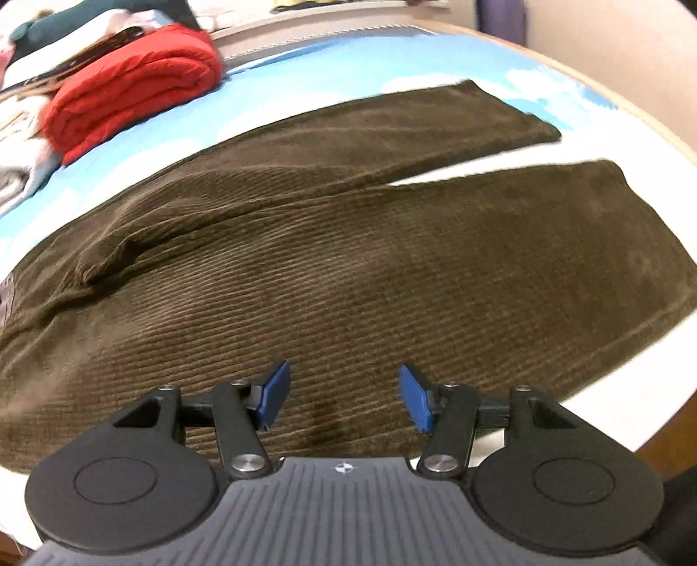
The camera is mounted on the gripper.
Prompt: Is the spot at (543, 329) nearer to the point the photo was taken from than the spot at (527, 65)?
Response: yep

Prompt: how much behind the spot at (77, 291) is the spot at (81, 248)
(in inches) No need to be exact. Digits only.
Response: 3

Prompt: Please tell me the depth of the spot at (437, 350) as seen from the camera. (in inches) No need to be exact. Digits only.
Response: 8

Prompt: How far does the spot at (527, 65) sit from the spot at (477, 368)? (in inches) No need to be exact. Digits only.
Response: 33

